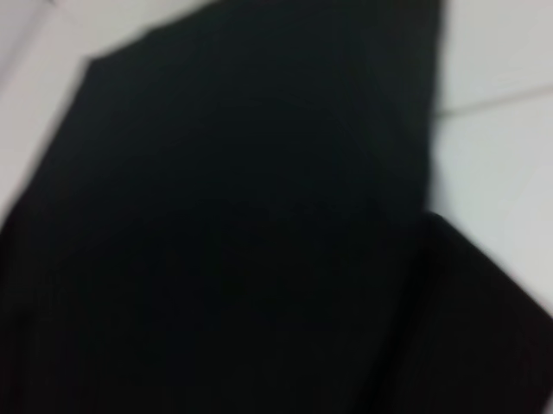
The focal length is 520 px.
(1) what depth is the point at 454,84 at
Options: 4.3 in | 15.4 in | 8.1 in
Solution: 15.4 in
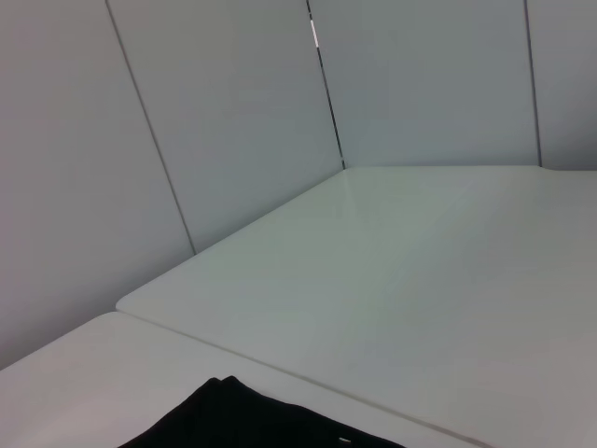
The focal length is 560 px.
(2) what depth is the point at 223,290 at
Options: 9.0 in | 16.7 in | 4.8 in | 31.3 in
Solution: 31.3 in
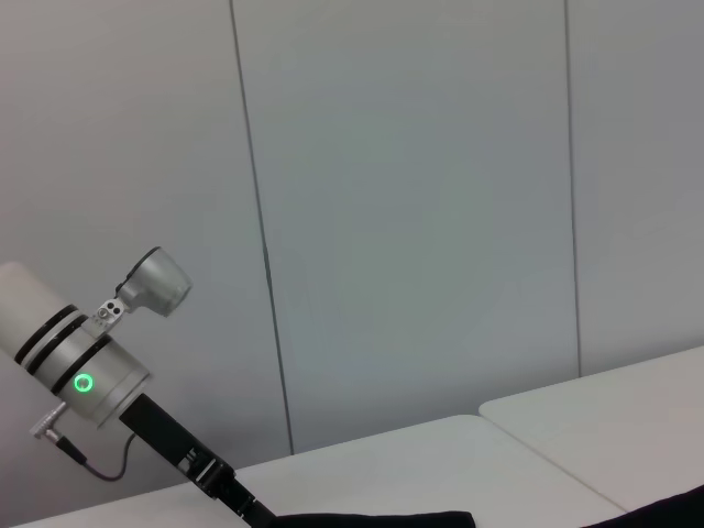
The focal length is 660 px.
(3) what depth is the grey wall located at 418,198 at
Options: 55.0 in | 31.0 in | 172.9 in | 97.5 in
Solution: 31.0 in
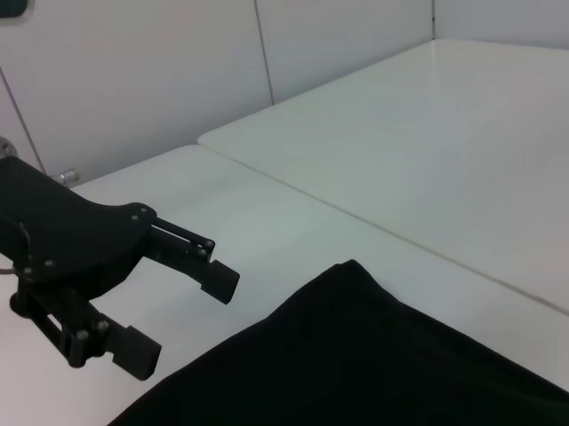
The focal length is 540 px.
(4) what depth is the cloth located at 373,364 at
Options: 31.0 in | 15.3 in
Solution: 15.3 in
